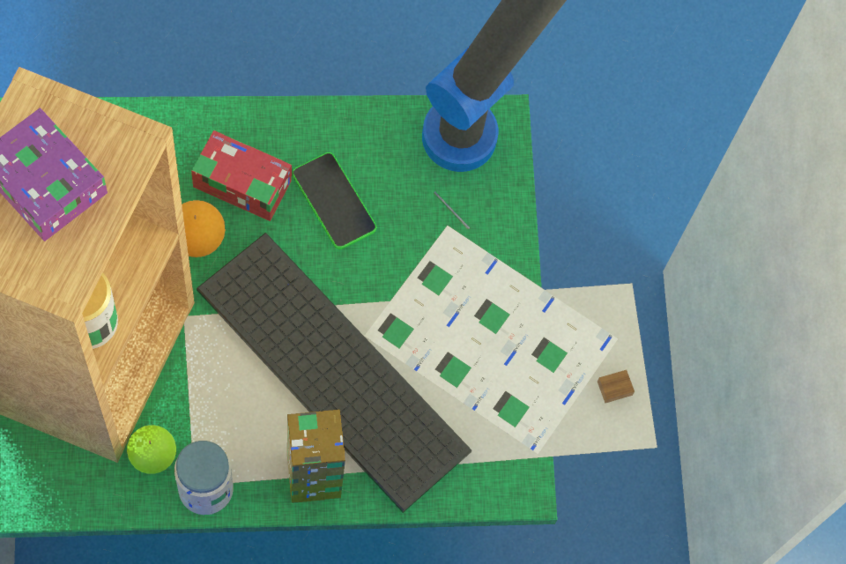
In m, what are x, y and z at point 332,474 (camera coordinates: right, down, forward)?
(-0.118, 0.252, 2.447)

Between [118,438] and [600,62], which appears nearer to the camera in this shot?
[118,438]

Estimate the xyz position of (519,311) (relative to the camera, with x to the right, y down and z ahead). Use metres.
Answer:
(0.139, 0.042, 2.688)

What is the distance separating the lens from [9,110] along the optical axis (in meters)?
2.112

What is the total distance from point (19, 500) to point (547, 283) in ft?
4.301

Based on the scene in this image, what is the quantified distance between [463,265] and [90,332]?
0.651 metres

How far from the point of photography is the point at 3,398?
2.489 m

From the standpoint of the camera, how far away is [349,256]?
2.700 m

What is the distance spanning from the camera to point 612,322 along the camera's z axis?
2692 millimetres

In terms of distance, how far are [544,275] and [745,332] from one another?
664 mm

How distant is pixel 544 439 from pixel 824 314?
1.387ft

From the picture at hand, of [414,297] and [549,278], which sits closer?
[414,297]

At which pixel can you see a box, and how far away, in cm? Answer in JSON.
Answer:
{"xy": [47, 174], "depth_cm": 203.7}

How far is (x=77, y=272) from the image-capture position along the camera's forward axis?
2.049 metres

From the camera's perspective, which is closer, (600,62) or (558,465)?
(558,465)

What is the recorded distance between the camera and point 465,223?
2.728 meters

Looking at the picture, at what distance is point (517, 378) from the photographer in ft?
8.701

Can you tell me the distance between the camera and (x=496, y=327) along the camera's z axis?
2.677 metres
